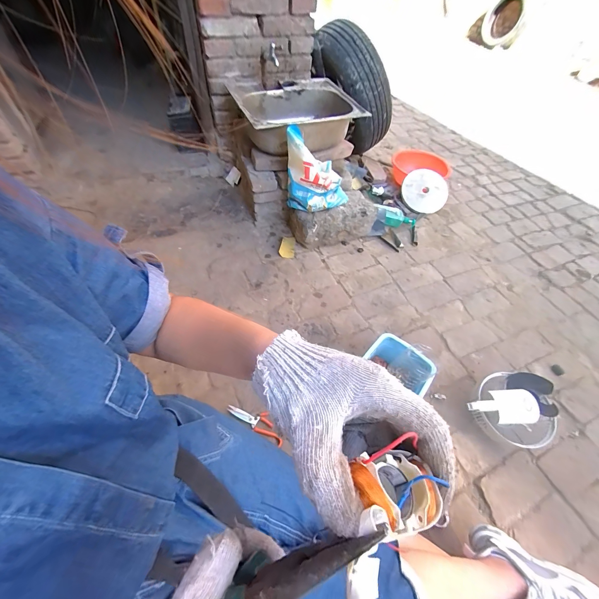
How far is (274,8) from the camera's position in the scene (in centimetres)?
113.8

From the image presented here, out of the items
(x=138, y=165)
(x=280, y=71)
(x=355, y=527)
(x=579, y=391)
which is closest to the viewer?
(x=355, y=527)

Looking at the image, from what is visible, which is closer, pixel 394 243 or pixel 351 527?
pixel 351 527

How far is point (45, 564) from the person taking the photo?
18.1cm

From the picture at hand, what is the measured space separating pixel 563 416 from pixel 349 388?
1186 mm

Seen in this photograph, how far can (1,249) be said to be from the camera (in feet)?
0.582

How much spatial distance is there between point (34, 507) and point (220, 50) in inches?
61.59

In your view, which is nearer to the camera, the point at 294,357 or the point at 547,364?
the point at 294,357

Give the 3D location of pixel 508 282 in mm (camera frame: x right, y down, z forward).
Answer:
(980, -79, 1302)

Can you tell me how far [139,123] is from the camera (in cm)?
157.3

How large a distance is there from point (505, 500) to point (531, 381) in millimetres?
348

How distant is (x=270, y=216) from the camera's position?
1.401m

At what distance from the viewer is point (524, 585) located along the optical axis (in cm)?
56.0

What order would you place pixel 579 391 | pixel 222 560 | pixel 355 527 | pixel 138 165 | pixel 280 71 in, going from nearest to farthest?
1. pixel 355 527
2. pixel 222 560
3. pixel 579 391
4. pixel 280 71
5. pixel 138 165

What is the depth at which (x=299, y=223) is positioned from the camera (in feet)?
4.118

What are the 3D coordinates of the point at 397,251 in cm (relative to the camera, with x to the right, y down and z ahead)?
(48.6, -23.6, 137.0)

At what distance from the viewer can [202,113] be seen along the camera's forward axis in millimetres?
1431

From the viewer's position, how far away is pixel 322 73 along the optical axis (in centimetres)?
145.0

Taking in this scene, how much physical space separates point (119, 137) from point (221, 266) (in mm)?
1100

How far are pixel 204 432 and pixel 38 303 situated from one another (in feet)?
0.993

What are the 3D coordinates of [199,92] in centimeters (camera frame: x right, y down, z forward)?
(-48.6, -100.7, 135.0)

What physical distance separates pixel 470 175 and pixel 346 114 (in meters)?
1.114

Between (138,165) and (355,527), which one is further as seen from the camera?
(138,165)
